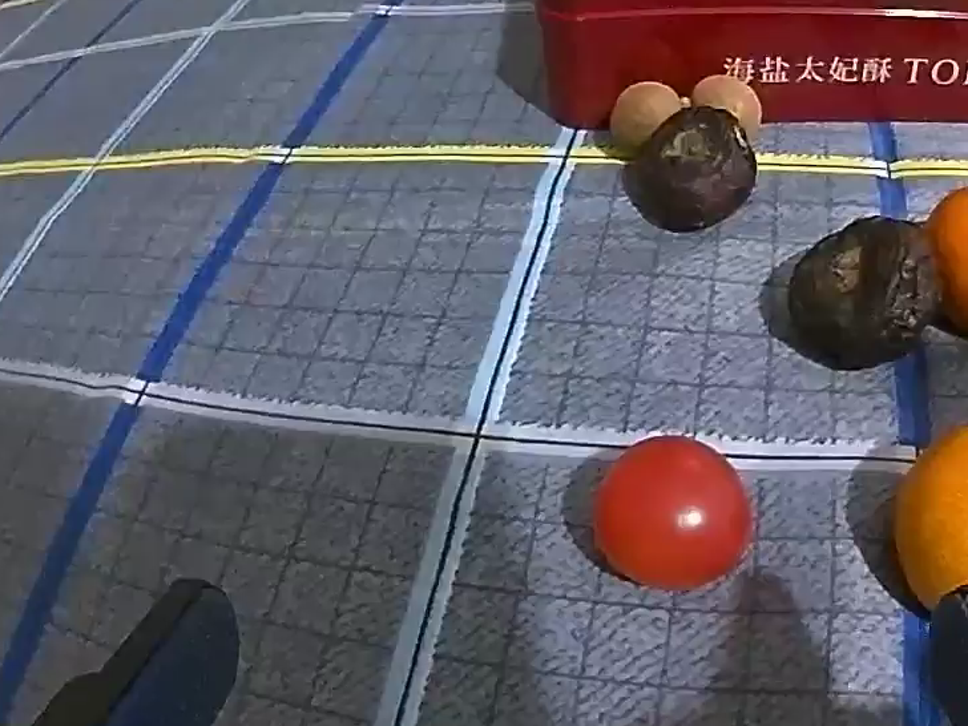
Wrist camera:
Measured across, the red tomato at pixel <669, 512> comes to 3.1 cm.
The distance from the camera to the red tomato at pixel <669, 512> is 15.0 cm.
